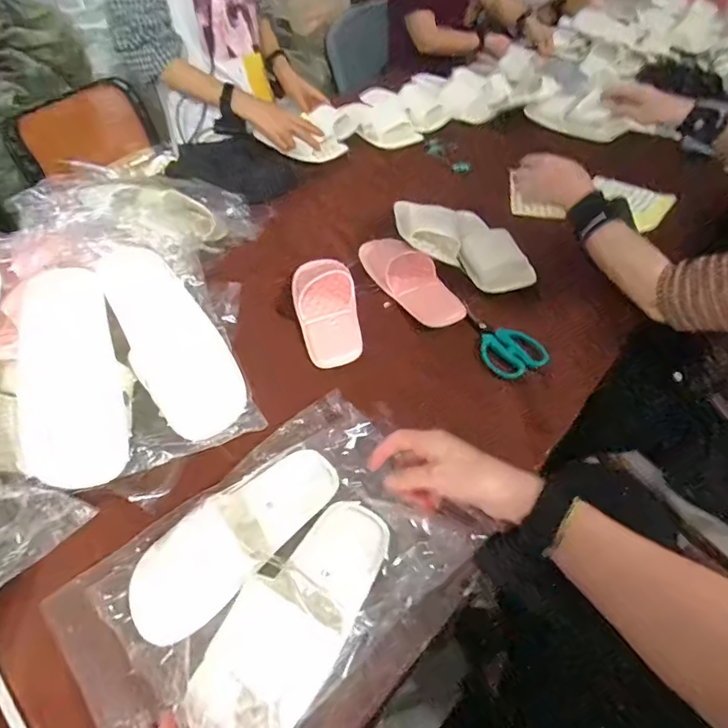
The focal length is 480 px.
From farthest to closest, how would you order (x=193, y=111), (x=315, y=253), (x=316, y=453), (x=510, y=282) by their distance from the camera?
(x=193, y=111) > (x=315, y=253) > (x=510, y=282) > (x=316, y=453)

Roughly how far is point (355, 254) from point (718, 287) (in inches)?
21.16

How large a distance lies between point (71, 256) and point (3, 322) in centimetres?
11.7

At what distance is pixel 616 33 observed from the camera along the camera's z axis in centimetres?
186.8

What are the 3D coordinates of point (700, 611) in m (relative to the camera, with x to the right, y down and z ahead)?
(0.233, 0.172, 0.331)

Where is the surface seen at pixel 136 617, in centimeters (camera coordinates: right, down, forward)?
(-21.7, 24.2, 45.6)

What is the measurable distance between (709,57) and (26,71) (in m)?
2.765

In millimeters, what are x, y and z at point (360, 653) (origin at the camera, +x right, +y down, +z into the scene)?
(-3, 256, 423)

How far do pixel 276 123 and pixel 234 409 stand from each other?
0.704m

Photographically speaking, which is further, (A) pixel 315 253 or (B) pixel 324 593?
(A) pixel 315 253

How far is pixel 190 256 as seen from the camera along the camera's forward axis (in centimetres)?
66.9

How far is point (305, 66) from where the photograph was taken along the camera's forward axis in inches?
81.03

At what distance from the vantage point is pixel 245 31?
3.539 feet

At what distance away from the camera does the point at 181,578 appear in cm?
46.3

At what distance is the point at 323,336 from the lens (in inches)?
27.60

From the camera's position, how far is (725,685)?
31.5cm

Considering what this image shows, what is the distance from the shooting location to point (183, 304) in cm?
65.0

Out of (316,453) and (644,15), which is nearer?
(316,453)

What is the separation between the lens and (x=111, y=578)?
48.5 cm

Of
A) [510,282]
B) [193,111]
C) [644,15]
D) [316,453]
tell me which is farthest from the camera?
[644,15]

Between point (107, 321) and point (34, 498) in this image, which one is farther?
point (107, 321)

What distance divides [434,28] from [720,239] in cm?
119.8

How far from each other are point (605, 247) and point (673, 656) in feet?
1.950
